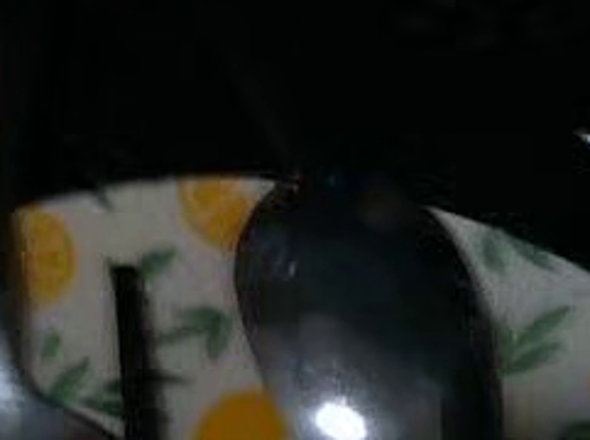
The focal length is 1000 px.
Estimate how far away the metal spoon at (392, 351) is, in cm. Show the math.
True size ≈ 3.8 cm
Edges: (280, 404), (482, 310)
Size in pixels = √((482 − 280)² + (404 − 310)²) = 223 px
Depth = focal length × true size / size in pixels = 1000 × 3.8 / 223 = 17.0 cm
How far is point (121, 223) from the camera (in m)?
0.172
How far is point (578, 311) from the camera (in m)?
0.171
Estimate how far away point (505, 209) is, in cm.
20.5
